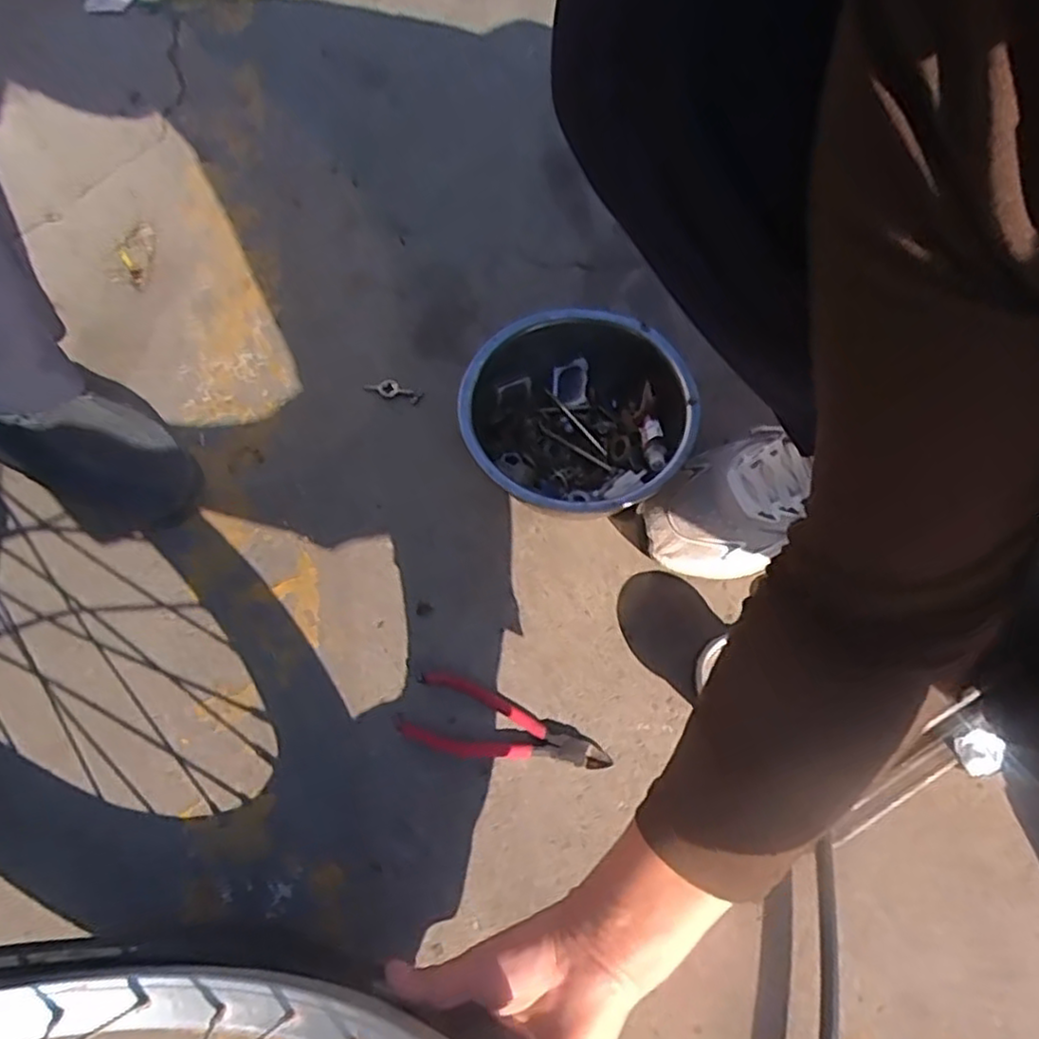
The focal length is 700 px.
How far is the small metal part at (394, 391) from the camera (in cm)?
66.2
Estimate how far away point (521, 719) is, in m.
0.510
